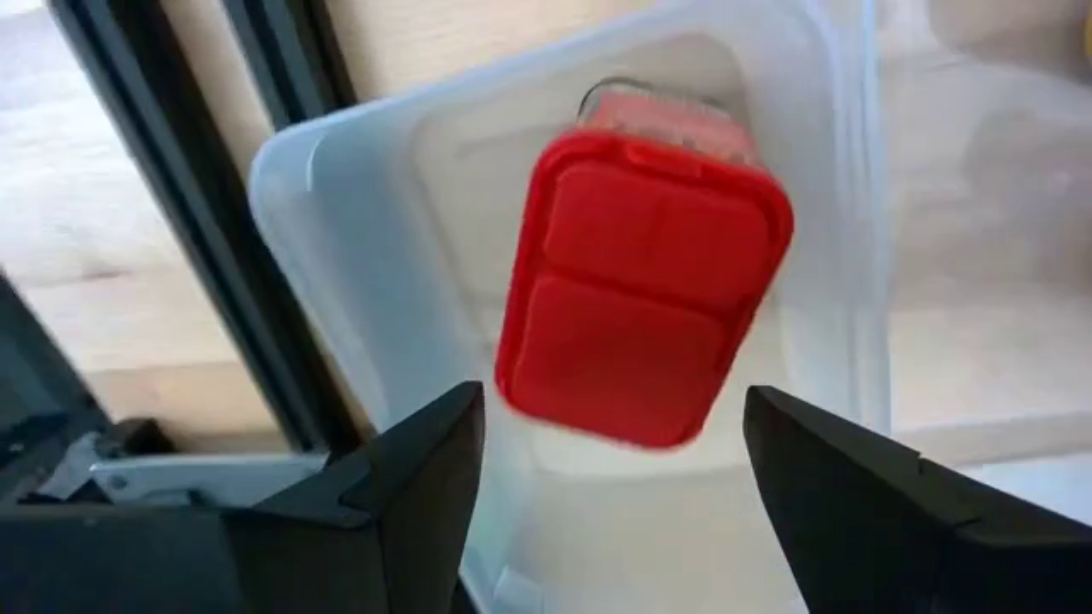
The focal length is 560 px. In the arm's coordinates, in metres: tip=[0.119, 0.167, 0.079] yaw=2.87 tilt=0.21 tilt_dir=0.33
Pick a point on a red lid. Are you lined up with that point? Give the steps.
Red lid: at (638, 289)
Going straight down, the gripper lands at: (606, 386)
Gap right in the picture ≈ 0.005 m
Gap up in the picture ≈ 0.023 m
Picture right, in the arm's axes = (cos(yaw), sin(yaw)) = (cos(2.87), sin(2.87)) = (-0.963, 0.268)
Picture up, in the arm's axes = (-sin(yaw), cos(yaw)) = (-0.268, -0.963)
Move = gap right × picture right + gap up × picture up = 0.005 × (-0.963, 0.268) + 0.023 × (-0.268, -0.963) = (-0.011, -0.021) m
New position = tip + move = (0.119, 0.167) + (-0.011, -0.021) = (0.108, 0.146) m
Length of the move = √((-0.011)² + (-0.021)²) = 0.024 m
Lined up (within 0.02 m)? 0.024 ≥ 0.02, so no
